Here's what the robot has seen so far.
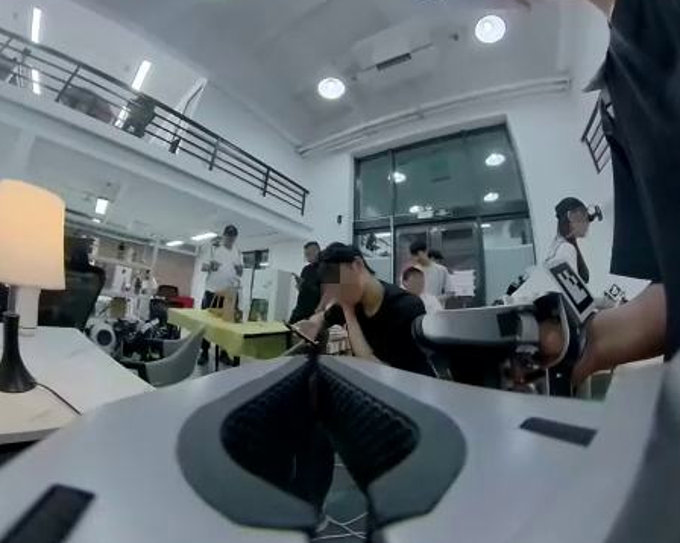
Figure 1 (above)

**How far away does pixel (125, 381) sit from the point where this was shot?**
0.36 m

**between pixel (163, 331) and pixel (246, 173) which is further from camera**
pixel (246, 173)

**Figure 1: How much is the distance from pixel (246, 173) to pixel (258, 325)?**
3.28 m

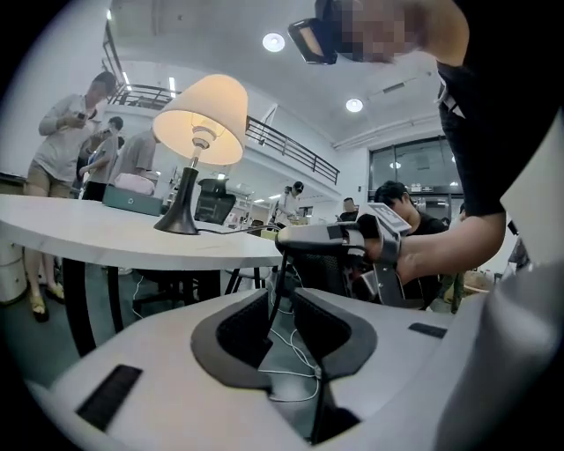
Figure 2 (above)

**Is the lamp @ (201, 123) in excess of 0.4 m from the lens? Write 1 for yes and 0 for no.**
0

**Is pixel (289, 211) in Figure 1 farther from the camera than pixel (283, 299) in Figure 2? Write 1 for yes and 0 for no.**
1

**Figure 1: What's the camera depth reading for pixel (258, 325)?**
1.62 m

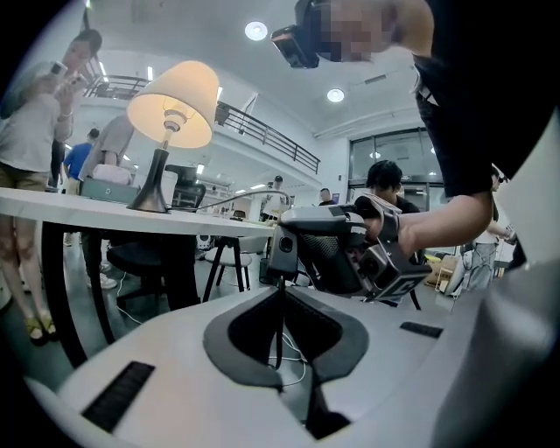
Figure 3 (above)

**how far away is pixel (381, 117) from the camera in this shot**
2.93 m

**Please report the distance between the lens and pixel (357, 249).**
0.16 m

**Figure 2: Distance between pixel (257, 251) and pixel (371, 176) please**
5.38 m

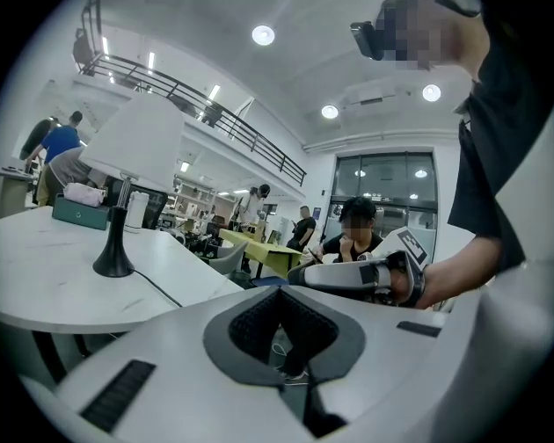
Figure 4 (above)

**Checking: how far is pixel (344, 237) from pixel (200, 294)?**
0.75 m

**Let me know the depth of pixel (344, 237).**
0.74 m

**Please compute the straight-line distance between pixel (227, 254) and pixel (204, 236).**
1.73 m

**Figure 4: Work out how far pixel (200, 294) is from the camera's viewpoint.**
0.23 m

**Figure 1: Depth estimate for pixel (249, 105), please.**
3.78 m

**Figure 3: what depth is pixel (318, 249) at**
0.16 m

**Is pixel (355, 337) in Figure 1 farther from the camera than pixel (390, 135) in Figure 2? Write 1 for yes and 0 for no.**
0

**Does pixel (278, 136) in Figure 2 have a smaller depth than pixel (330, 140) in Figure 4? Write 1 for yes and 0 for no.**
1

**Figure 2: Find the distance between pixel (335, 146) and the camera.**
4.80 m

